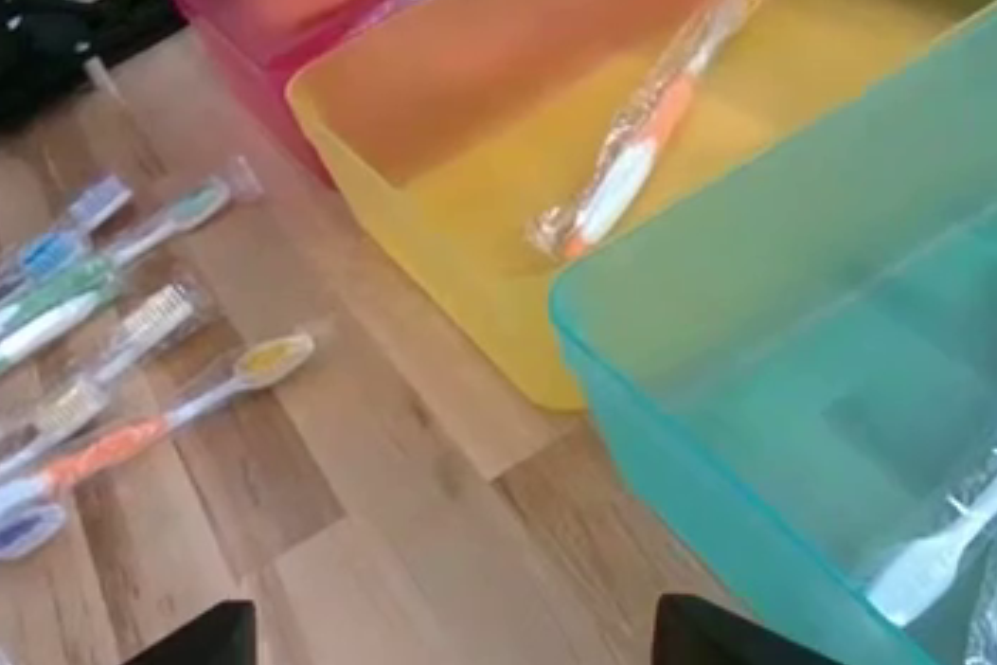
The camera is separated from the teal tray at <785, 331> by 29.5 cm.
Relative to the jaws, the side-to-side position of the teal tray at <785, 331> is 11.8 cm to the right.
